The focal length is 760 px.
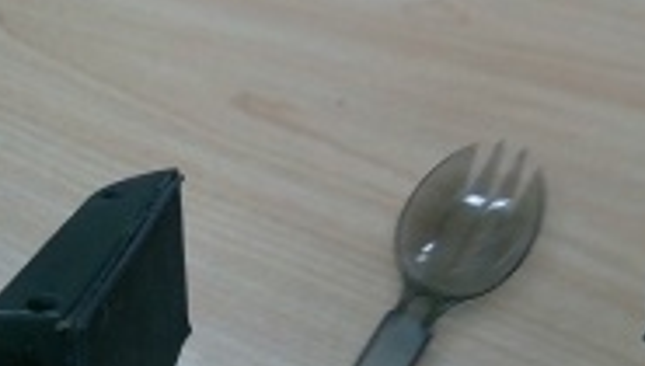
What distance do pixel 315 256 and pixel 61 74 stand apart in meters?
0.10

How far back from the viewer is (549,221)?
0.18 metres

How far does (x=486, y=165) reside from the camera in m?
0.19

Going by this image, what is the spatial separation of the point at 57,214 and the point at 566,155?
131 mm

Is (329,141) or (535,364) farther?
(329,141)

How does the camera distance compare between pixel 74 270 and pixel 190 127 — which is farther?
pixel 190 127

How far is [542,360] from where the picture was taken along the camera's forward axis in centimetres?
16.1

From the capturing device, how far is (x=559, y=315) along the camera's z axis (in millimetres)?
167

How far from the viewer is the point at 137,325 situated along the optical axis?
0.08m

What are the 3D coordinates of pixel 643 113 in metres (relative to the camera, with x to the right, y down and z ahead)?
(0.087, -0.019, 0.201)

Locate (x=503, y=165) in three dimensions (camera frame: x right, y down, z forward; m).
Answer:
(0.045, -0.004, 0.186)

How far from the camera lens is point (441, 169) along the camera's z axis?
187 mm

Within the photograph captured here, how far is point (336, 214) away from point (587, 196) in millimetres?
62

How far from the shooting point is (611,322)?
0.541 feet

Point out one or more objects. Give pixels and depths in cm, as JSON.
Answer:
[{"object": "spork", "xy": [472, 210], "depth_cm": 17.7}]

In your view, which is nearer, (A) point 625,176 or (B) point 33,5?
(A) point 625,176

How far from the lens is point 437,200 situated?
181mm

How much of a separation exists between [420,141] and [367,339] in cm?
5.9
